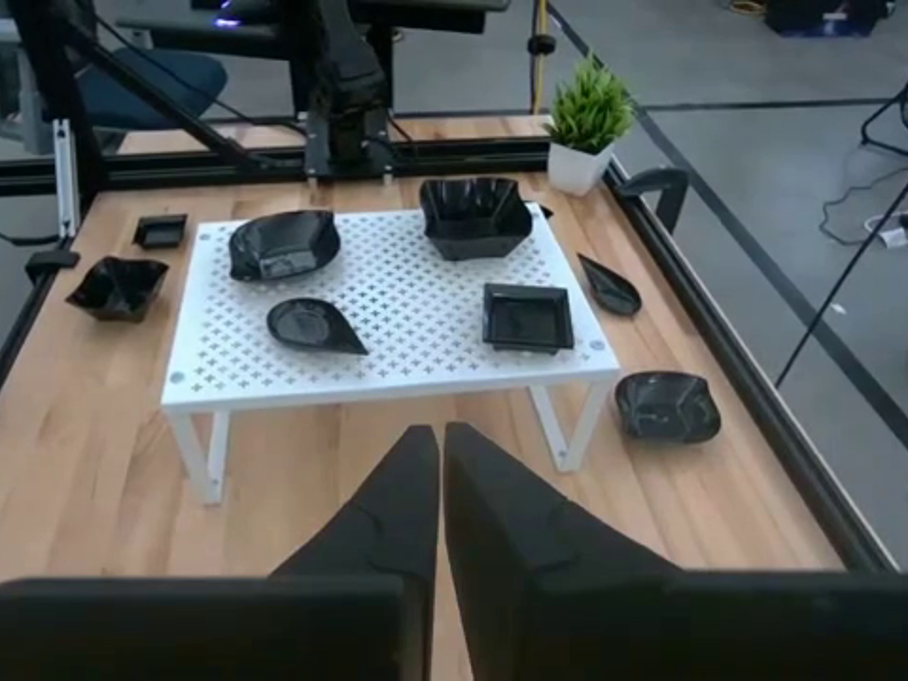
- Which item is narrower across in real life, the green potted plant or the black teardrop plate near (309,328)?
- the black teardrop plate
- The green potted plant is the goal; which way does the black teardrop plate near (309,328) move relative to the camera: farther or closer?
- farther
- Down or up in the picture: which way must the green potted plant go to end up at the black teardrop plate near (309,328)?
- down
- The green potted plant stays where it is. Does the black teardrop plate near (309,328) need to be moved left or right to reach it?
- right
